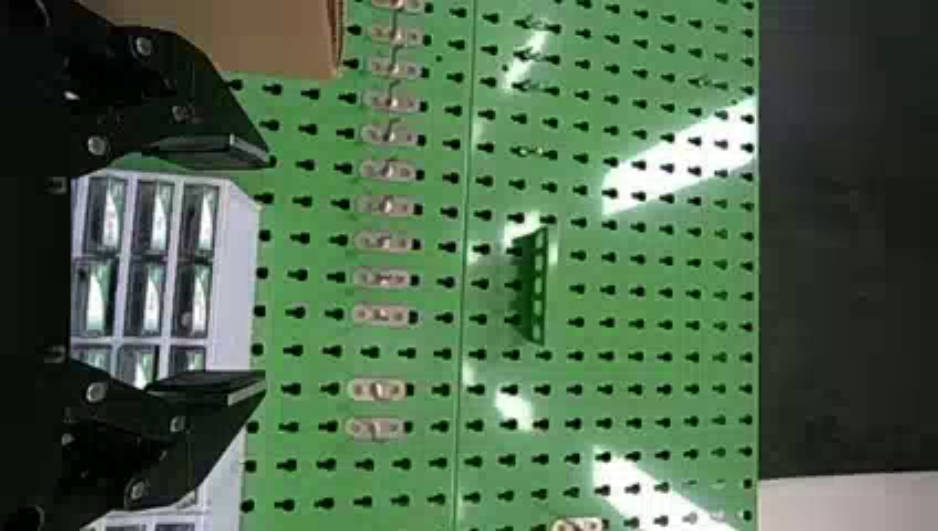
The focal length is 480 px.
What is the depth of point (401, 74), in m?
0.76
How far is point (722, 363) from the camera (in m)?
0.84
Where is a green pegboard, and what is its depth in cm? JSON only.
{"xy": [585, 125], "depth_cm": 83.0}
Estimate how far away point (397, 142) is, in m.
0.76
